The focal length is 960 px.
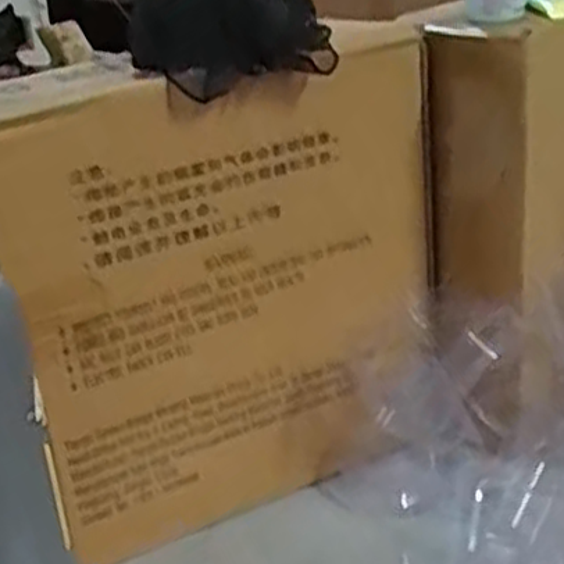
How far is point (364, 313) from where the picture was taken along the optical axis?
24.26 inches

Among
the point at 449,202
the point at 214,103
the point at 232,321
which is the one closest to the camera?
the point at 214,103

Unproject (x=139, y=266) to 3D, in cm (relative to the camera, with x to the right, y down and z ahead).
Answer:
(-7.8, -0.9, 52.1)

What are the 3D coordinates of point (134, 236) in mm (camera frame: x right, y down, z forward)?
(-80, -24, 512)

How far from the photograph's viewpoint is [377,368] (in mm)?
608

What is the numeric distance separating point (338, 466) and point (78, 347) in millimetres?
208

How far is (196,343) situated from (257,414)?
68 millimetres

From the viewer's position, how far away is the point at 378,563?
0.548m

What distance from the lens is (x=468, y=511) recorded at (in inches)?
22.00

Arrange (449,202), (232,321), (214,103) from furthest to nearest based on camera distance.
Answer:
1. (449,202)
2. (232,321)
3. (214,103)

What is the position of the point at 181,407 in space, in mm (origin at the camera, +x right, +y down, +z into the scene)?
(-60, 75, 562)

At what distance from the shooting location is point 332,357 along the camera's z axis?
0.615 m

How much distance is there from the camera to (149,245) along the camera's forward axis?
0.520 metres

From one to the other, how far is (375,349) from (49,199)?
0.233 m

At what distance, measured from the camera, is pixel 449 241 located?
2.053ft

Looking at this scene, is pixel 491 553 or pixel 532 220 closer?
pixel 491 553

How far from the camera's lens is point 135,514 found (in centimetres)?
56.4

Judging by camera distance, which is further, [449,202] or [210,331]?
[449,202]

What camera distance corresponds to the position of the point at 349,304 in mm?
607

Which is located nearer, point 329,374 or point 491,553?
point 491,553

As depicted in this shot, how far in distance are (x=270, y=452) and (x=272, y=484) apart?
0.023 metres

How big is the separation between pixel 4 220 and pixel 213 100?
0.411 ft

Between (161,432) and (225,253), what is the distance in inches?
4.45
